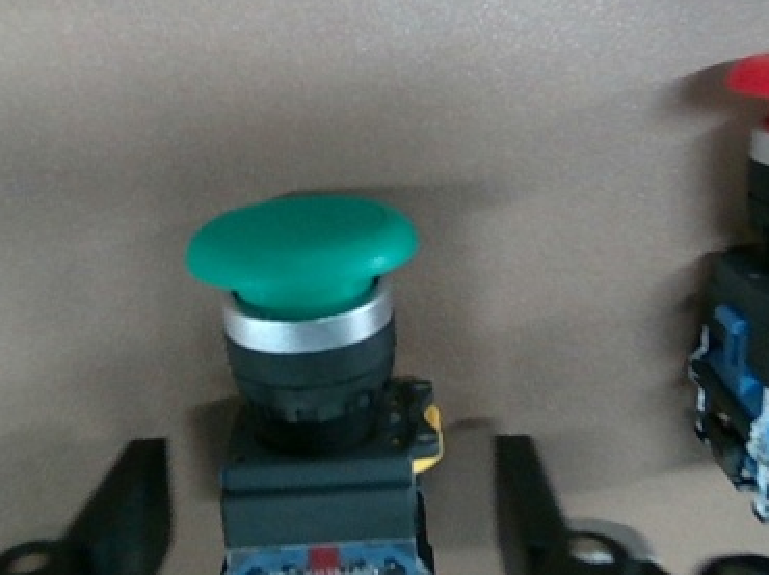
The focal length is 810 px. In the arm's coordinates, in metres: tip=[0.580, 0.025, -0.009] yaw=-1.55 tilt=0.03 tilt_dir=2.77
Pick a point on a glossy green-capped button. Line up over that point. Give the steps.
Glossy green-capped button: at (312, 403)
Where the gripper would land: (330, 470)
Gap right in the picture ≈ 0.001 m
Gap up in the picture ≈ 0.026 m
Picture right, in the arm's axes = (cos(yaw), sin(yaw)) = (cos(-1.55), sin(-1.55)) = (0.021, -1.000)
Picture up, in the arm's axes = (-sin(yaw), cos(yaw)) = (1.000, 0.021)
Move = gap right × picture right + gap up × picture up = 0.001 × (0.021, -1.000) + 0.026 × (1.000, 0.021) = (0.026, 0.000) m
Target = tip + move = (0.580, 0.025) + (0.026, 0.000) = (0.606, 0.025) m
Distance to move = √(0.026² + 0.000²) = 0.026 m
Lined up before moving (within 0.02 m)? 0.026 ≥ 0.02, so no
